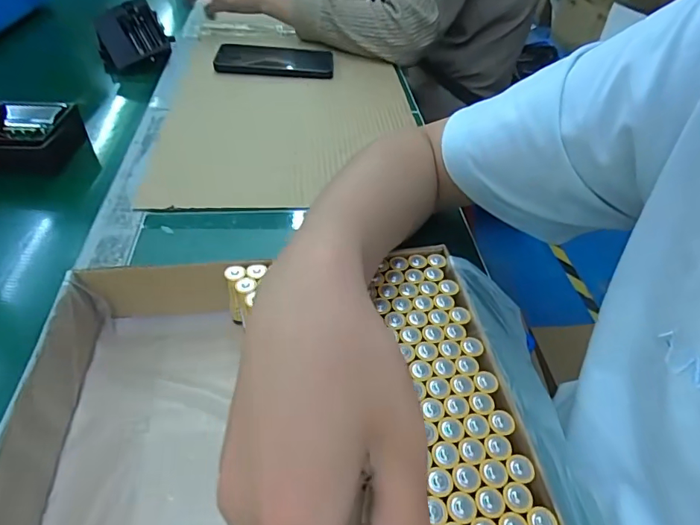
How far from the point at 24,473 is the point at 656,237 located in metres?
0.344

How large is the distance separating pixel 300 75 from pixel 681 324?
565mm

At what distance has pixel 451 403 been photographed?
0.810 feet

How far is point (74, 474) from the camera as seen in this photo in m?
0.257

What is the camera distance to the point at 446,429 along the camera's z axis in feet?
0.773

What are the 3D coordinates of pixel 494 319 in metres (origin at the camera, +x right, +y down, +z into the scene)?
(0.103, 0.041, 0.321)

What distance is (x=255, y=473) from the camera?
16.0 centimetres

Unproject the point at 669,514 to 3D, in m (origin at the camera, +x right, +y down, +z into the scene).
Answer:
(0.194, 0.153, 0.268)

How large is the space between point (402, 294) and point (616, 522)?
0.647 ft

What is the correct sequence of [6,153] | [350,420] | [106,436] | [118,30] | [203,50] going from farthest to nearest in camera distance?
[203,50], [118,30], [6,153], [106,436], [350,420]

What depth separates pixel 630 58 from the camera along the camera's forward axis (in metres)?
0.238

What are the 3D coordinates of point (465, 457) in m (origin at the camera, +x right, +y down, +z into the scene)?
(0.058, 0.097, 0.226)

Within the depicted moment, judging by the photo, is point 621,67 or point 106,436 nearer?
point 621,67

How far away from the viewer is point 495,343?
1.036ft

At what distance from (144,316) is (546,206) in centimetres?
29.5

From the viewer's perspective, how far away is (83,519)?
0.243 m

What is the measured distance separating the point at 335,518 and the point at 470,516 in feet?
0.273

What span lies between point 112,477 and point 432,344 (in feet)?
0.632

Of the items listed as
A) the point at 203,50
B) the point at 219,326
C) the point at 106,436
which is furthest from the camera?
the point at 203,50

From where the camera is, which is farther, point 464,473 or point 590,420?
point 590,420

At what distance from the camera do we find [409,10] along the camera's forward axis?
66.8 centimetres

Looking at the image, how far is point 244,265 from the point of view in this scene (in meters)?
0.314

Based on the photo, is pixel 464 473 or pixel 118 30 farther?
pixel 118 30
